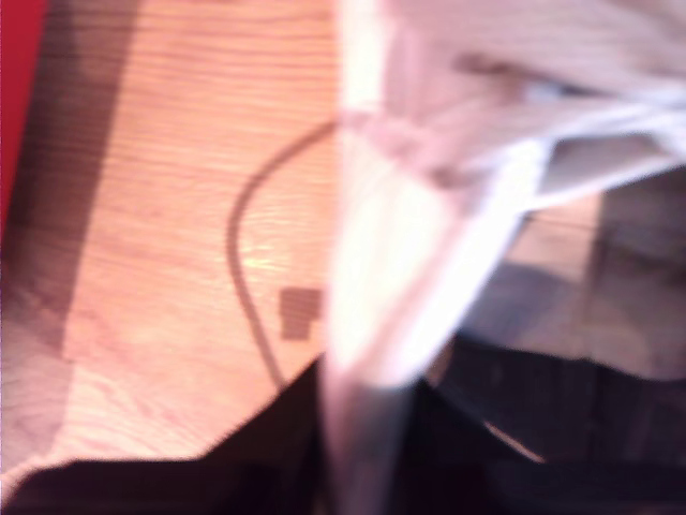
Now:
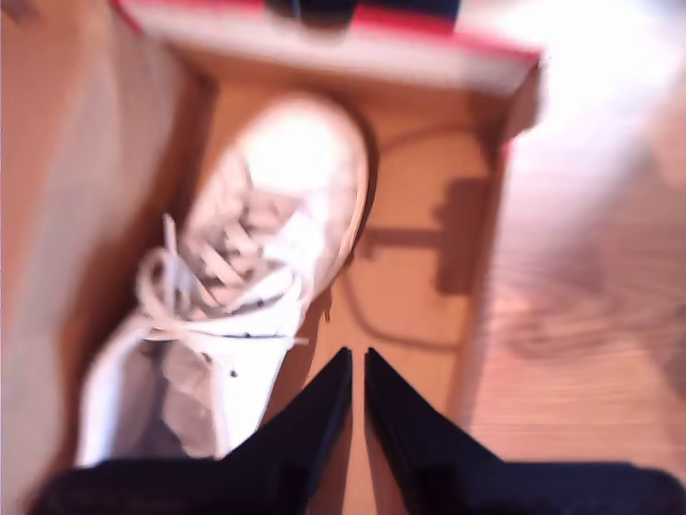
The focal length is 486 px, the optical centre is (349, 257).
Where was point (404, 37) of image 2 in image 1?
out of view
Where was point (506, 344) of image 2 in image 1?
out of view
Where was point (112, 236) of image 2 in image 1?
out of view
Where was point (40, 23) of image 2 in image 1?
out of view
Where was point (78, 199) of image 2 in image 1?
out of view
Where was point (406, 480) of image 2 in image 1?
on the gripper
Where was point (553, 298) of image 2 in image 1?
out of view
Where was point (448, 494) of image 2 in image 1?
on the gripper
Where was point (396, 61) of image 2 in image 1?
out of view
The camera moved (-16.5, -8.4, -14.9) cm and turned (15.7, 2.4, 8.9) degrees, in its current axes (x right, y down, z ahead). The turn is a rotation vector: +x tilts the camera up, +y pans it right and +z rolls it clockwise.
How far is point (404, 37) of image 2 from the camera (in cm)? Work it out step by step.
Same point in image 1: out of view, so can't triangulate
Depth ~ 21.7 cm
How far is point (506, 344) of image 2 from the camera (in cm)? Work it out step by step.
Same point in image 1: out of view, so can't triangulate
Depth ~ 31.1 cm
